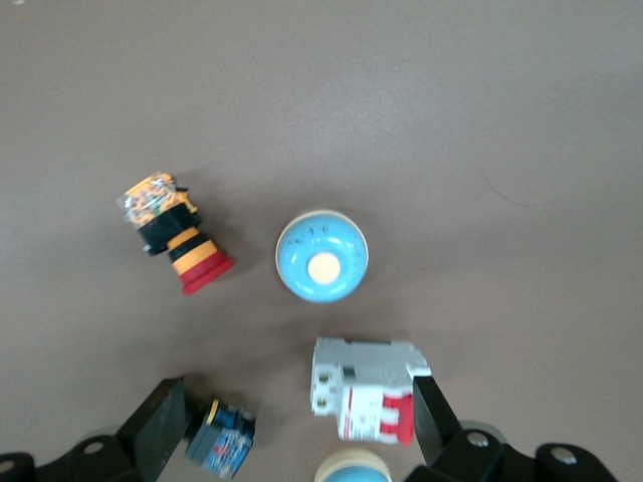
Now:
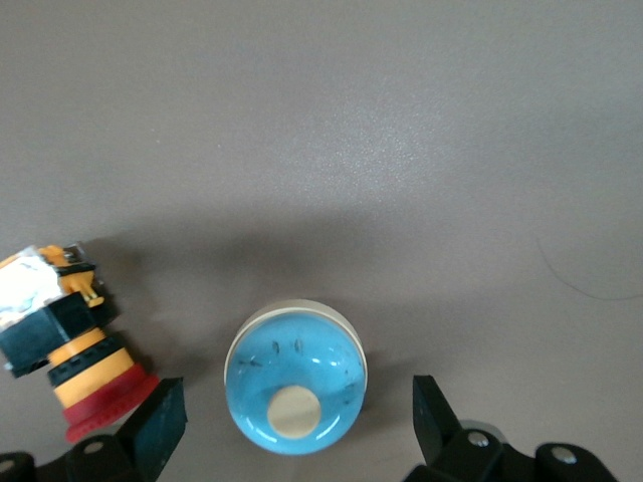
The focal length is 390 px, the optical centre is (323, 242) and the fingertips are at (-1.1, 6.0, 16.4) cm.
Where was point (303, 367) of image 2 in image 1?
[329, 242]
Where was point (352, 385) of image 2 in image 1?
[358, 254]
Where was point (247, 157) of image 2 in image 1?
[286, 113]
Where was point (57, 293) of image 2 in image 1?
[172, 202]
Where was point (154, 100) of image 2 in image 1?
[223, 76]
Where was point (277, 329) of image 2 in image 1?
[311, 222]
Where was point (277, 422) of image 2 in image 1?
[314, 273]
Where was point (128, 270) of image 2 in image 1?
[209, 191]
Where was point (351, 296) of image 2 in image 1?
[356, 206]
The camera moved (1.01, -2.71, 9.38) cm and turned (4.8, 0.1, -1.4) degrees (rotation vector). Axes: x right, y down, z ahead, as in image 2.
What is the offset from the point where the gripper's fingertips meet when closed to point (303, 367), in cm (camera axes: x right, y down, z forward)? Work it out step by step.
In image 1: (329, 242)
Lens distortion: small
With the camera's turn undone = (329, 242) rotated by (-4.8, -0.1, 1.4) degrees = (328, 275)
Shift in y = 275 - 367 = -92 px
Pixels from centre = 275 - 242 = 33 px
Depth = (focal length * move down - pixels from centre * move ahead) / shift = (390 * (-2.71) - 33 * 9.38) / (-92) = (-1056.9 - 309.54) / (-92) = -1366.44 / (-92) = 14.9 cm
Right of the camera = (x - centre x) * depth / focal length = (303 - 323) * 14.9 / 390 = -0.8 cm
Down from the camera = (y - centre y) * depth / focal length = (367 - 242) * 14.9 / 390 = 4.8 cm
From the fingertips = (right, down, depth) - fingertips = (-0.8, 4.8, 14.9) - (-1.1, 6.0, 16.4) = (0.3, -1.2, -1.5) cm
Between the fingers? maybe
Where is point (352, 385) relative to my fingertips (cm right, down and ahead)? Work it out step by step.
In image 1: (358, 254)
Lens distortion: small
With the camera's turn undone = (358, 254) rotated by (-4.8, -0.1, 1.4) degrees = (357, 288)
Shift in y = 288 - 385 = -97 px
Pixels from centre = 288 - 242 = 46 px
Depth = (focal length * move down - pixels from centre * move ahead) / shift = (390 * (-2.71) - 46 * 9.38) / (-97) = (-1056.9 - 431.48) / (-97) = -1488.38 / (-97) = 15.3 cm
Right of the camera = (x - centre x) * depth / focal length = (352 - 323) * 15.3 / 390 = 1.1 cm
Down from the camera = (y - centre y) * depth / focal length = (385 - 242) * 15.3 / 390 = 5.6 cm
From the fingertips = (right, down, depth) - fingertips = (1.1, 5.6, 15.3) - (-1.1, 6.0, 16.4) = (2.2, -0.4, -1.1) cm
Between the fingers? maybe
